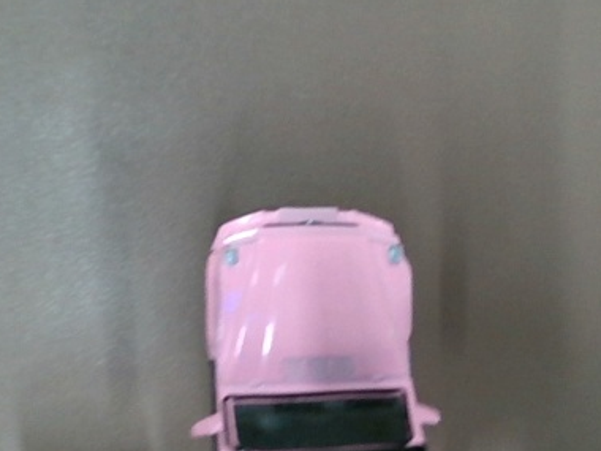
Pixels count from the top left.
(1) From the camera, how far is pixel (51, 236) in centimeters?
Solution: 16.5
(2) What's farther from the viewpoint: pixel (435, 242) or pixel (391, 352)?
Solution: pixel (435, 242)
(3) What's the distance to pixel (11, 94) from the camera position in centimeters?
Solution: 16.4
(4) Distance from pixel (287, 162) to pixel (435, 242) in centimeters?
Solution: 4.9
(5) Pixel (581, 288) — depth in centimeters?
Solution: 18.2
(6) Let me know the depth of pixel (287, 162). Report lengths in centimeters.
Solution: 17.3
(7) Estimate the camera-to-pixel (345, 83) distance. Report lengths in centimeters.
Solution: 17.4
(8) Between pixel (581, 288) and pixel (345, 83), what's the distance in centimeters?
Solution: 9.4
